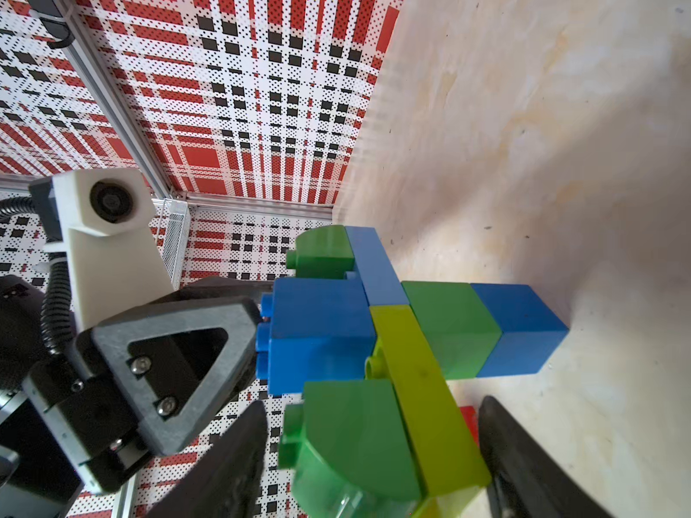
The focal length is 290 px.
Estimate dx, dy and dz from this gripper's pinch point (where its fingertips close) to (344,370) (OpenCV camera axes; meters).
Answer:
(-0.007, -0.009, 0.018)

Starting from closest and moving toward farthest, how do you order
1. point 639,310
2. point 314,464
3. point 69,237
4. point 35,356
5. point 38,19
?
point 314,464
point 639,310
point 69,237
point 35,356
point 38,19

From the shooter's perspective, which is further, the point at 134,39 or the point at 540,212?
the point at 134,39

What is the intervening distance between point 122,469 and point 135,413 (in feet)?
0.08

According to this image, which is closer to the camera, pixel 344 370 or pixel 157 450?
pixel 344 370

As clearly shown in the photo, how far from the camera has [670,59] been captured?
0.312 feet

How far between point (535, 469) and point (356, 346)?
6.1 centimetres

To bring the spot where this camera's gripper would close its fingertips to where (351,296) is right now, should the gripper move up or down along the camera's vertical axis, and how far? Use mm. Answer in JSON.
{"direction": "up", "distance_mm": 34}

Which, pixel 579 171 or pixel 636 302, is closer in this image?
pixel 636 302

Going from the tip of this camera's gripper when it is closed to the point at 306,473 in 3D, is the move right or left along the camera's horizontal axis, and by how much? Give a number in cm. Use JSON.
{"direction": "left", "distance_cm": 1.8}

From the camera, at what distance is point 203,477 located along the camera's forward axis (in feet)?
0.23

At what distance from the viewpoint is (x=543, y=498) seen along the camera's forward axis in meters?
0.06

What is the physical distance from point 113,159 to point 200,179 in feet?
0.60

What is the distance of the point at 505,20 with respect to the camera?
0.586ft

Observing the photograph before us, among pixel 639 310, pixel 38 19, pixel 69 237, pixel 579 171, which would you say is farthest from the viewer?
pixel 38 19

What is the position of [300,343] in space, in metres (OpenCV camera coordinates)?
(-0.015, 0.028, 0.105)

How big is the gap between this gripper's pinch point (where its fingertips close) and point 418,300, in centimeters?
5.3

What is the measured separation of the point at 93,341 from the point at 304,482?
4.73 inches

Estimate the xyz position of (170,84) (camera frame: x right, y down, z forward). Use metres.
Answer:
(-0.321, -0.301, 0.556)

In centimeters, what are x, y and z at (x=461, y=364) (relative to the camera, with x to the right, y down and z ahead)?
(5.4, 4.5, 13.0)

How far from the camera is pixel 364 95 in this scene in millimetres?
586

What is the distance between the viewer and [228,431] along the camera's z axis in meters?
0.08

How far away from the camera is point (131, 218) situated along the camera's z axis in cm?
17.0

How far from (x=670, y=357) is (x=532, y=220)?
8.0 cm

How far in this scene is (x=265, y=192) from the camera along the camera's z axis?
0.87 meters

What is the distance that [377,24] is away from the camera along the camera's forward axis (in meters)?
0.47

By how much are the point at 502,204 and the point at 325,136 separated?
22.95 inches
